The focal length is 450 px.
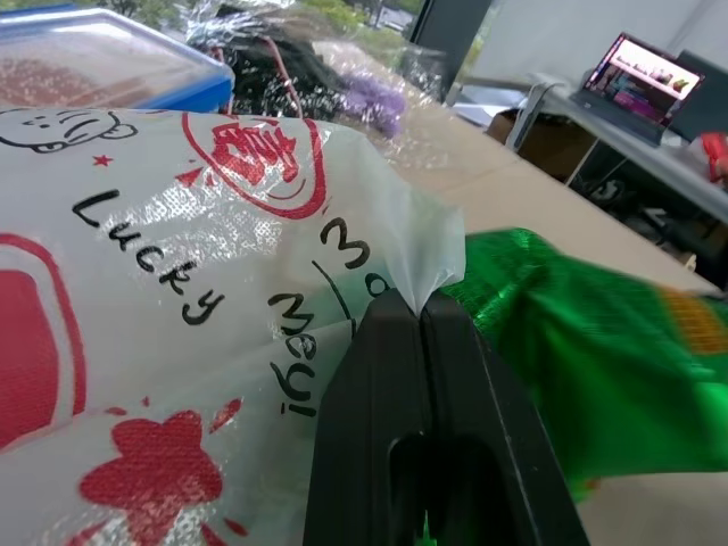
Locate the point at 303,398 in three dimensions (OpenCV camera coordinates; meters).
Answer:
(-0.012, 0.025, 0.089)

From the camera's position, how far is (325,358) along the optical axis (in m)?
0.096

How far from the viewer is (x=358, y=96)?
48.9 cm

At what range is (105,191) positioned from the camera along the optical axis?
0.115 meters

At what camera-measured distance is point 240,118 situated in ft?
0.468

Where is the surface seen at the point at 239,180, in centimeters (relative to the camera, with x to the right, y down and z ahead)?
(-3.6, -2.7, 12.9)

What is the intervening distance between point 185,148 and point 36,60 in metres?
0.228

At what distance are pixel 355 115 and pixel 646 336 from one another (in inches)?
17.02

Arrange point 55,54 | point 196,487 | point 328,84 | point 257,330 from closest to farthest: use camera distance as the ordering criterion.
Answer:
point 196,487
point 257,330
point 55,54
point 328,84

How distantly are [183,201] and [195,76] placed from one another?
25.7cm

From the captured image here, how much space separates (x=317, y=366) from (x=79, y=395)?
0.049 metres

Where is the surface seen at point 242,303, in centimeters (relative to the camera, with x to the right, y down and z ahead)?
(-3.0, 0.7, 10.9)

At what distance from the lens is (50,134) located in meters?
0.129

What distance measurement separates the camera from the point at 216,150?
0.132m

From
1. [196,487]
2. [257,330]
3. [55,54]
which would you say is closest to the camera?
[196,487]

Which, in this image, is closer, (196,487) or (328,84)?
(196,487)

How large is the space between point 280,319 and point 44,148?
0.280 feet

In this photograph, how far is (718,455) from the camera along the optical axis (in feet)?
0.243

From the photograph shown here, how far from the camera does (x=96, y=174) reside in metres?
0.119

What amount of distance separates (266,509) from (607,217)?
26.33 inches

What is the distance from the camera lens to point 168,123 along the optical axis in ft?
0.452

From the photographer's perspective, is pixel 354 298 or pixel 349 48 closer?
pixel 354 298

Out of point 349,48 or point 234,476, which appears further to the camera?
point 349,48
